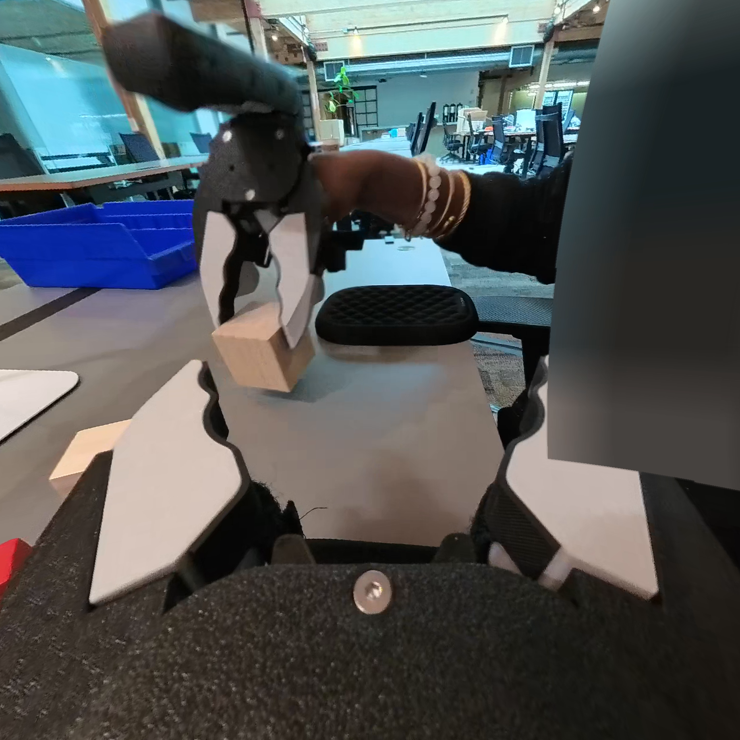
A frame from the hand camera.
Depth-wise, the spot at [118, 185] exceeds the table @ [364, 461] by 74.8 inches.
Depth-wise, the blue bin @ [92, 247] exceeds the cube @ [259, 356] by 10.0 inches.
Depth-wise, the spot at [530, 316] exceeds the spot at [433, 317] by 4.2 inches.
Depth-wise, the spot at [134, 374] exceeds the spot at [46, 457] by 3.3 inches.
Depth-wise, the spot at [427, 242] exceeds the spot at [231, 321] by 15.8 inches.
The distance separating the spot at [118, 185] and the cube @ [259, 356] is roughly 106.9 inches.
